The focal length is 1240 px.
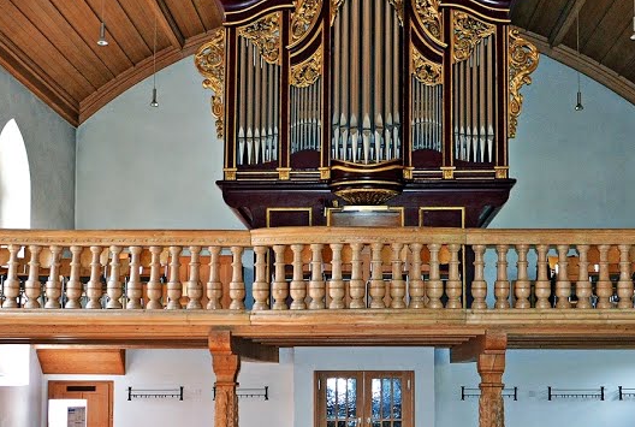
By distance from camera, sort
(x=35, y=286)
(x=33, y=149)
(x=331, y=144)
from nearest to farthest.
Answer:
(x=35, y=286) → (x=331, y=144) → (x=33, y=149)

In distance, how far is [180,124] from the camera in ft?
62.2

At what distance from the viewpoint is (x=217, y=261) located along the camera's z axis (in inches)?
465

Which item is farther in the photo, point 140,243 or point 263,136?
point 263,136

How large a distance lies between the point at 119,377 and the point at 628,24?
9043mm

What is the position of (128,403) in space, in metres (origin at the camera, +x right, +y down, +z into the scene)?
(-2.89, 2.89, 18.87)

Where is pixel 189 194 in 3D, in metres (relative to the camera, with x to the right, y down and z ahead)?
(-1.94, -0.29, 18.85)

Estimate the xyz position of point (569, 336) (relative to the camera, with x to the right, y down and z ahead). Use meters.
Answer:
(2.57, 1.25, 12.63)

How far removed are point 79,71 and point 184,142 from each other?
2.11 meters

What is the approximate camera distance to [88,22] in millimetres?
15992

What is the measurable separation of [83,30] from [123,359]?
5.21 m

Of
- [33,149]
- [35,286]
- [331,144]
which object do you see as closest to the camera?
[35,286]

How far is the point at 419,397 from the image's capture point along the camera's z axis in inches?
749

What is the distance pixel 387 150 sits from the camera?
550 inches

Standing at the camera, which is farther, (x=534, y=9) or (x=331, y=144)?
(x=534, y=9)

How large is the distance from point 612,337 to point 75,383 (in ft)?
28.4

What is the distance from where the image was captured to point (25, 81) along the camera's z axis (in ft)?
53.2

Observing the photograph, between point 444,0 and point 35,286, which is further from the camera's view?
point 444,0

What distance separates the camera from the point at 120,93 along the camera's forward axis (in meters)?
19.0

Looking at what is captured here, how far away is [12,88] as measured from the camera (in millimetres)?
15786

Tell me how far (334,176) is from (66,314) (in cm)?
367

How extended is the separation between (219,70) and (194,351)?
18.4 ft

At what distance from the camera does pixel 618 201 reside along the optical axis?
18910 millimetres
